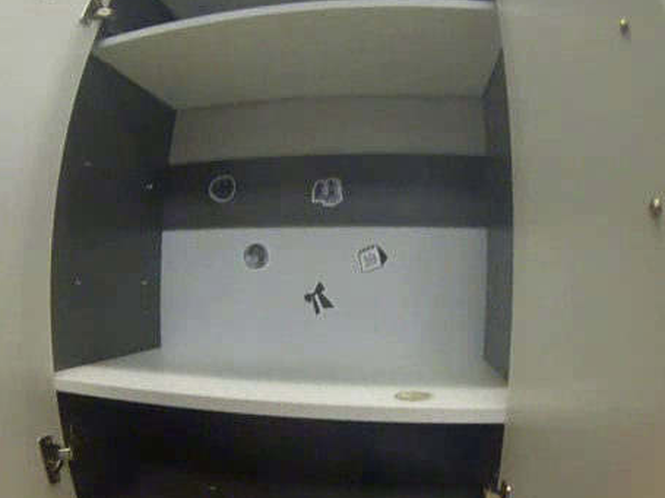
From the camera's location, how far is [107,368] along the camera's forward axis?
0.49 m

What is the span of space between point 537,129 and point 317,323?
446 mm

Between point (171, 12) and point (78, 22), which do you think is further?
point (171, 12)

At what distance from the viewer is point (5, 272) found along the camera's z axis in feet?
1.20

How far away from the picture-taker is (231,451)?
60.4cm

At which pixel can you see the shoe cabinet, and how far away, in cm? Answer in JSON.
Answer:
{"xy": [301, 387], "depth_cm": 45.3}

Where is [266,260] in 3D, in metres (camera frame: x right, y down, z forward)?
(-0.096, 0.018, 0.676)

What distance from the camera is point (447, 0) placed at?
0.42 metres

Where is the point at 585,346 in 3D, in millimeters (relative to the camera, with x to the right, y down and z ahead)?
(134, 56, 216)

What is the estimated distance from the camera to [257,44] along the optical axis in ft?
1.67

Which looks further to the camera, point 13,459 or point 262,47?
point 262,47

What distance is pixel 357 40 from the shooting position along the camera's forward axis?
19.68 inches

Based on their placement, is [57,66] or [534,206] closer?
[534,206]

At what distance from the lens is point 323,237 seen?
667mm

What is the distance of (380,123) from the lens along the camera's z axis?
0.67 metres

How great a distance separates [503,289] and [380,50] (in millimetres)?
363

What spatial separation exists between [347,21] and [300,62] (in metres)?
0.12

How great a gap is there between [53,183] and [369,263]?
0.43 m
